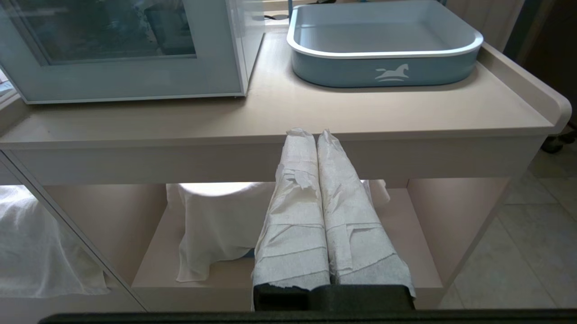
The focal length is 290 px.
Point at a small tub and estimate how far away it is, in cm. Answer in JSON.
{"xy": [393, 43], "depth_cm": 65.3}
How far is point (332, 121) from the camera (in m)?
0.433
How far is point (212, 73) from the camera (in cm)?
45.5
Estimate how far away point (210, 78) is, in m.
0.462
